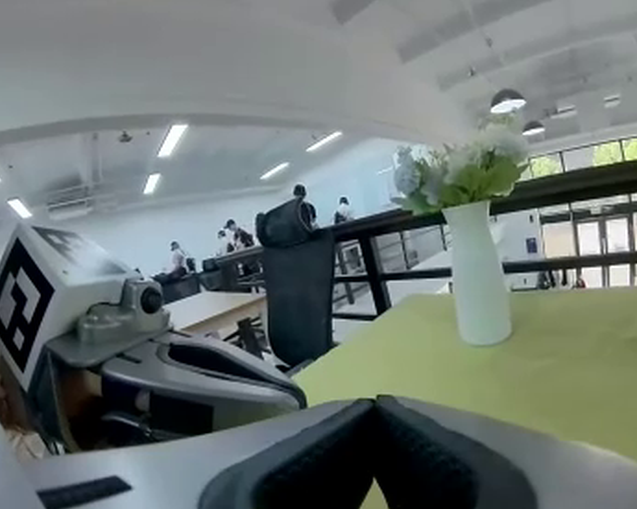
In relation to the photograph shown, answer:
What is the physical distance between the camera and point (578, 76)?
3.295 meters

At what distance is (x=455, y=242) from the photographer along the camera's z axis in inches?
16.84

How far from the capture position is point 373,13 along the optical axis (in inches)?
118.22

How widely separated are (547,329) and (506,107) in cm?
434.0

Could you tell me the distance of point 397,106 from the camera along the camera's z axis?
4061 mm

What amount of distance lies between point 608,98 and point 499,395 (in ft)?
23.106

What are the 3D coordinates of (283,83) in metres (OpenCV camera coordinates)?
(-0.452, -1.908, 2.916)

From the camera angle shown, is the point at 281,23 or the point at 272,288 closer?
the point at 272,288

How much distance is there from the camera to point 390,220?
928mm

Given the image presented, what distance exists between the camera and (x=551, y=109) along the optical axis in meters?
4.189

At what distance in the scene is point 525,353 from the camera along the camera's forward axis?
33.3 centimetres

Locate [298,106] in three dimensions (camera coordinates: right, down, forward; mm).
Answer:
(-279, -1705, 3053)

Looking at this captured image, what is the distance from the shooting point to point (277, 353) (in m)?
1.247

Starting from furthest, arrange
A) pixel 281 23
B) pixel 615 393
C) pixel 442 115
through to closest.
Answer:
pixel 442 115 > pixel 281 23 > pixel 615 393

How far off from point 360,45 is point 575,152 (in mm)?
5045

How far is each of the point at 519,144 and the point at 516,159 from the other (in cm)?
2.1

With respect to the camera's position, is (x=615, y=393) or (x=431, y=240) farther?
(x=431, y=240)

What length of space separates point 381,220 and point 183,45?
269.1cm

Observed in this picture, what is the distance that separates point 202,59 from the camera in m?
2.347

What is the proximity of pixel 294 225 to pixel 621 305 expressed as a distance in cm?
101.2

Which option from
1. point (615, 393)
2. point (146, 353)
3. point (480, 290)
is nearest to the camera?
point (146, 353)

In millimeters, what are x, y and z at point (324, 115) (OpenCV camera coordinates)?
(24, -1725, 3288)

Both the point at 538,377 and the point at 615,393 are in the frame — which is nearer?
the point at 615,393
